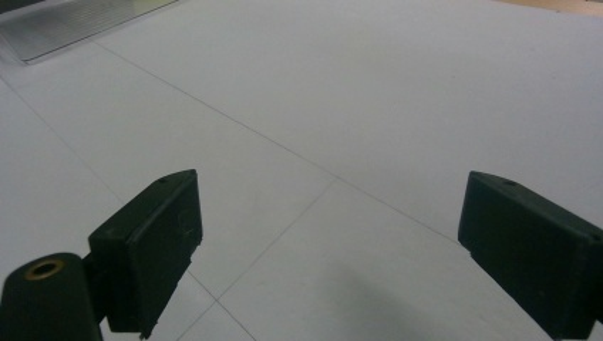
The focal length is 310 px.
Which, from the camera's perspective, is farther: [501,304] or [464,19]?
[464,19]

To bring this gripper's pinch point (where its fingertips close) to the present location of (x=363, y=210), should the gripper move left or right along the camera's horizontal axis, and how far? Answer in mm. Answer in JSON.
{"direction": "right", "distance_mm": 25}

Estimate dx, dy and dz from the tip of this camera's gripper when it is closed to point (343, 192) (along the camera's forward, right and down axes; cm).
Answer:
(6.5, 1.6, 0.4)

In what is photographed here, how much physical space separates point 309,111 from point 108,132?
0.15m

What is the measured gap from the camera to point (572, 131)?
0.632 ft

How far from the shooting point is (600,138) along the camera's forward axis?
0.19 meters

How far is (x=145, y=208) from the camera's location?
72 millimetres

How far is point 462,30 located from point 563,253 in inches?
11.34

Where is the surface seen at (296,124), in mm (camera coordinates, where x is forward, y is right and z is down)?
(222, -3, -34)

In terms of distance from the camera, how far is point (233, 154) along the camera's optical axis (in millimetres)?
207

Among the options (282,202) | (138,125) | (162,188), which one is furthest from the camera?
(138,125)

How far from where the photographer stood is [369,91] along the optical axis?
23.9 centimetres

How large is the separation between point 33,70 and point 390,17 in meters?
0.37

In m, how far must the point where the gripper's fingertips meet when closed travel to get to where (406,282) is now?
0.06

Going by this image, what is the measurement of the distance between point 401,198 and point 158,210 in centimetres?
13.4

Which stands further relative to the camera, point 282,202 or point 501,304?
point 282,202

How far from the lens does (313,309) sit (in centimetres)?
13.6

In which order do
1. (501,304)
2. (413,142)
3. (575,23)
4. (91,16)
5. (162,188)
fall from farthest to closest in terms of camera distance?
(91,16) > (575,23) > (413,142) > (501,304) > (162,188)

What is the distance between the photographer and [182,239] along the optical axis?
83 mm

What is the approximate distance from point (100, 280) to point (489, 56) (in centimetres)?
30.5

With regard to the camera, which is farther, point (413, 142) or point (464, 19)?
point (464, 19)

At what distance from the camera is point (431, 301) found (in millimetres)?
133

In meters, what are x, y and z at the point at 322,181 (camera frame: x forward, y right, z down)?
(0.184, 0.013, 0.006)

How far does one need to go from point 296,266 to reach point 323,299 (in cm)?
2.0

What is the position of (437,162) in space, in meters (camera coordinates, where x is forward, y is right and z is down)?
(0.186, 0.083, -0.005)

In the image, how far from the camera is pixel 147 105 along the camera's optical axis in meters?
0.25

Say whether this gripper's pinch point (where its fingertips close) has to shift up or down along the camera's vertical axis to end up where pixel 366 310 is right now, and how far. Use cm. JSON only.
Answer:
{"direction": "down", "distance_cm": 5.2}
